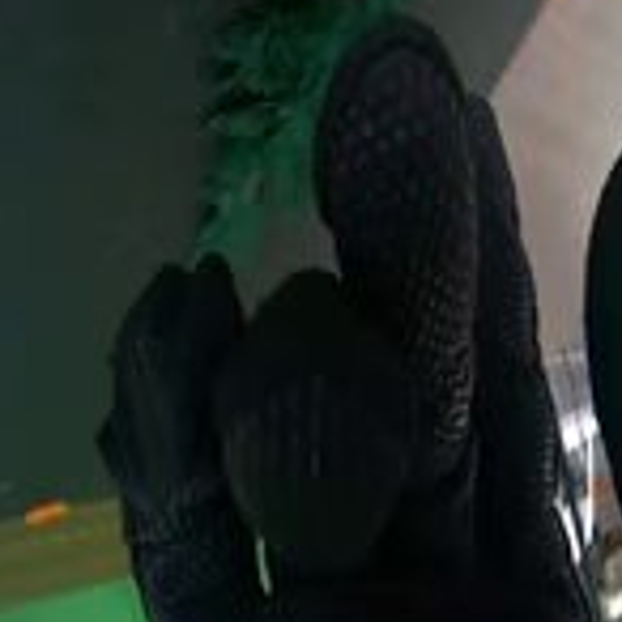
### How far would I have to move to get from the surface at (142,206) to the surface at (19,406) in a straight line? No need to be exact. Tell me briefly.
10 cm

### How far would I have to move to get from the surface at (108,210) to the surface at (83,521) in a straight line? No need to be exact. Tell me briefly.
20 cm

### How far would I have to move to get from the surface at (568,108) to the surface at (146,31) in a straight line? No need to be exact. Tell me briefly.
20 cm

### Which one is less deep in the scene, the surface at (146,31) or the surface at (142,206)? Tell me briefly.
The surface at (146,31) is in front.

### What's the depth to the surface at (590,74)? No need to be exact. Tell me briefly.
It's roughly 22 cm from the lens.

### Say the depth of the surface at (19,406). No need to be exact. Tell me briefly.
About 24 cm.

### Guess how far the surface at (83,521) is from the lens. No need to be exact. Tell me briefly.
Approximately 34 cm.

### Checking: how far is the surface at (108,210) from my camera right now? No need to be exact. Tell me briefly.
I'd say 19 cm.

